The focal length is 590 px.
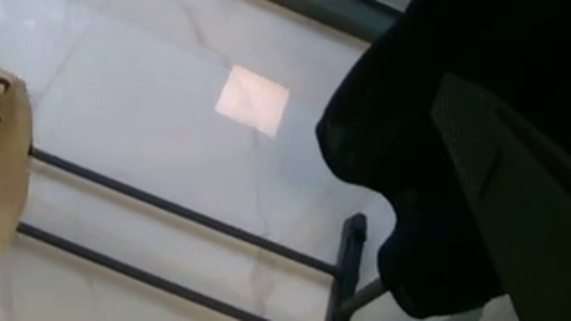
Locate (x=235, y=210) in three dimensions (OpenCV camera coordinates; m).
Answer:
(-0.100, 0.095, 1.152)

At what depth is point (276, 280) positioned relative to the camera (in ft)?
3.68

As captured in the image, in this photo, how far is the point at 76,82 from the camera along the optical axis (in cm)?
115.2

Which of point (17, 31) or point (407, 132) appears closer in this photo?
point (407, 132)

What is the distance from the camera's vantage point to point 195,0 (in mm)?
1351

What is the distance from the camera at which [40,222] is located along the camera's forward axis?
101.2 cm

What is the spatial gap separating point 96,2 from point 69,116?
30.8cm

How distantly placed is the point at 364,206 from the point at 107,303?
55.1 centimetres

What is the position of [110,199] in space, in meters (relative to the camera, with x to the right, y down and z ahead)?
(-0.328, 0.075, 1.077)

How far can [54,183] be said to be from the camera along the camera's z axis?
1053 millimetres

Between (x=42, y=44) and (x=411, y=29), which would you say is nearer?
(x=411, y=29)

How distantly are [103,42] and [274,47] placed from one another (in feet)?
1.30

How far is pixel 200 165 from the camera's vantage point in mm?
1167

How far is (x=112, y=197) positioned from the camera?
3.541ft

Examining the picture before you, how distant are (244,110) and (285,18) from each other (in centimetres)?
29.1

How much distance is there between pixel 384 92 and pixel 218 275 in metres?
0.52

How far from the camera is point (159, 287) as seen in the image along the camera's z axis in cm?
103.7

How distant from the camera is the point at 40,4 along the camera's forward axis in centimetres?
120.6

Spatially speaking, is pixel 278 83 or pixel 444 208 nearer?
pixel 444 208

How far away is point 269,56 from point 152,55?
0.891 ft

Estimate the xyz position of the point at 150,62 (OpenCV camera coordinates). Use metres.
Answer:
(-0.292, -0.214, 1.235)
